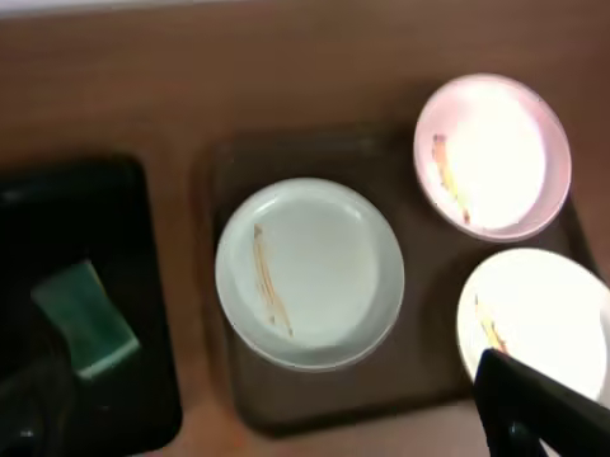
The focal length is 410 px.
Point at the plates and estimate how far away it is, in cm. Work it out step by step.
Position in the image: (310, 269)
Edge pixels: (310, 178), (310, 371)
Size in pixels = 371 − 178 = 193 px
Actual size ≈ 19.6 cm
Depth = focal length × actual size ÷ size in pixels = 410 × 19.6 ÷ 193 = 41.6 cm
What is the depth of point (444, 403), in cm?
40.5
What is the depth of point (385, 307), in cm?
42.0
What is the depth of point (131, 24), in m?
0.506
